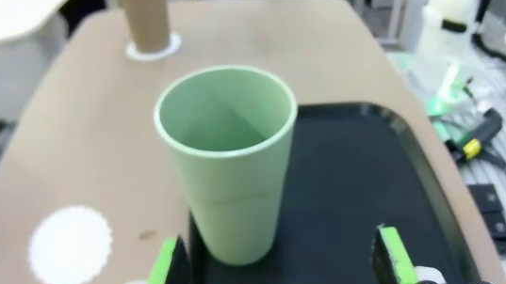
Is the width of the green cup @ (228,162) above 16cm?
Nope.
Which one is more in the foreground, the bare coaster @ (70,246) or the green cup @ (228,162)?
The green cup.
